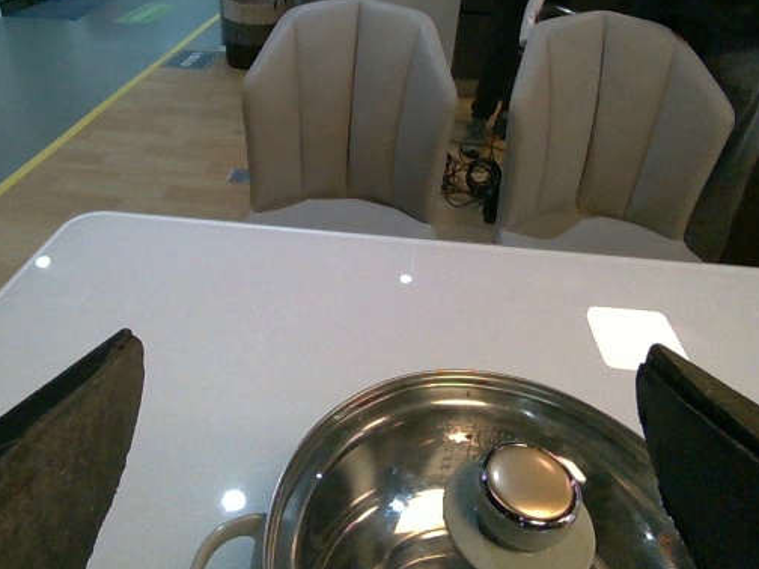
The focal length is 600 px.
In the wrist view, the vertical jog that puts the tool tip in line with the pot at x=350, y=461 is 231 mm down.
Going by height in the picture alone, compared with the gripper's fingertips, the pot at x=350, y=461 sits lower.
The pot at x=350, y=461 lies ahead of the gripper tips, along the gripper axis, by 166 mm.
